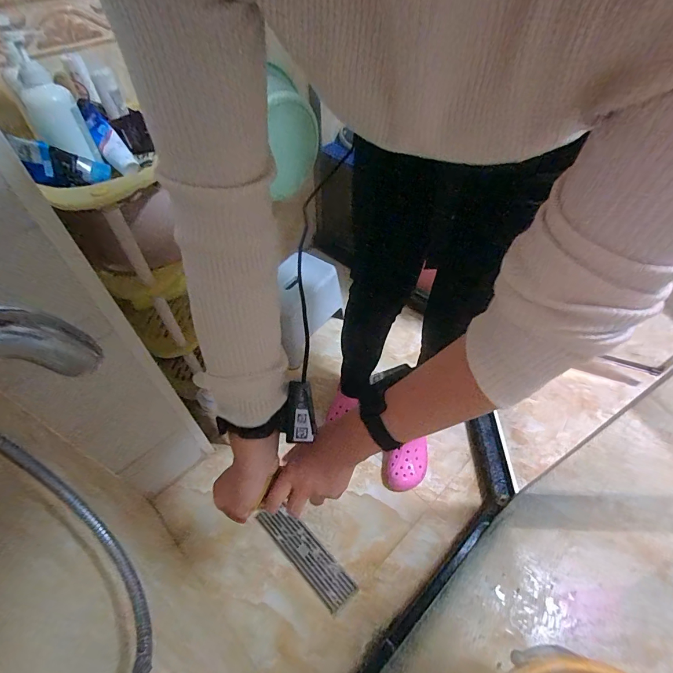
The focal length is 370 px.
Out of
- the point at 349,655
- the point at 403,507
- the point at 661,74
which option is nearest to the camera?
the point at 661,74

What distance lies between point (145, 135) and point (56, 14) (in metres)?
0.252

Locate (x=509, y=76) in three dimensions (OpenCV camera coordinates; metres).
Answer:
(0.099, -0.148, 0.225)

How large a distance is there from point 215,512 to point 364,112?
0.931m

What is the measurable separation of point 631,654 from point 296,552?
2.322ft

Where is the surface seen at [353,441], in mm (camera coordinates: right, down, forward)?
(19, 122, 415)

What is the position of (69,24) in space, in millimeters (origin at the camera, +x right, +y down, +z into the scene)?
(-517, -598, 755)

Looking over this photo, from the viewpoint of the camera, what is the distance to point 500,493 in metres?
0.868

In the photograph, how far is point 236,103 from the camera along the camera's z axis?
0.285 meters

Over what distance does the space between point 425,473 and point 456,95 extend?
2.920 ft

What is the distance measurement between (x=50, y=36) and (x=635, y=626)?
64.30 inches

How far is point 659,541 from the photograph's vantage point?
2.693 feet

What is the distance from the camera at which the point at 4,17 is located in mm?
665

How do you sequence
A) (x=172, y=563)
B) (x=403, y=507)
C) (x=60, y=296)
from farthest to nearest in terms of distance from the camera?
(x=403, y=507)
(x=172, y=563)
(x=60, y=296)

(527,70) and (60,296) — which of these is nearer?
(527,70)

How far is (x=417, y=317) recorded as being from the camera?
121.8 centimetres

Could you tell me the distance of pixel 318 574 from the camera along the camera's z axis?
2.727ft

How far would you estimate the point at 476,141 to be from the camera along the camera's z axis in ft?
0.936

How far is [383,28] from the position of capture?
22.6cm

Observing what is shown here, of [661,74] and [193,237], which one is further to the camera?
[193,237]

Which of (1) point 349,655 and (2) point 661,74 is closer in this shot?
(2) point 661,74

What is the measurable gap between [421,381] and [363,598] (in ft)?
2.236

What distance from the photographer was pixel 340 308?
126.6 centimetres
